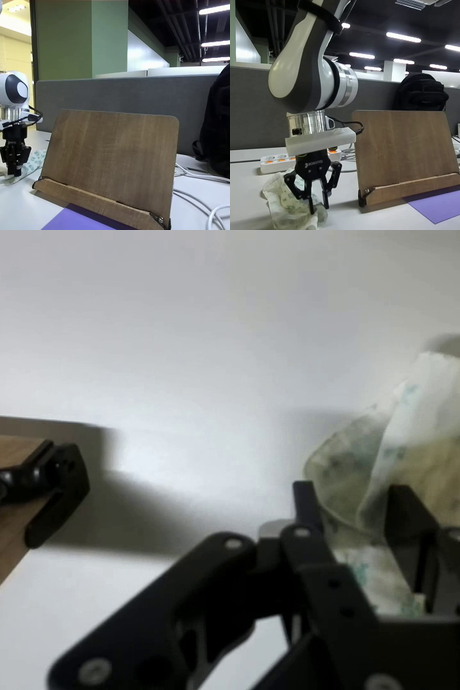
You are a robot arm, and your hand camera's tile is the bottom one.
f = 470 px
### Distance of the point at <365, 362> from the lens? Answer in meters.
roughly 0.181 m

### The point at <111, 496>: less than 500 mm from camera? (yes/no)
yes

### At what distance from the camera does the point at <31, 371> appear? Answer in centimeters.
roughly 20.8 cm

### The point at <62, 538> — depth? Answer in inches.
roughly 8.6 in

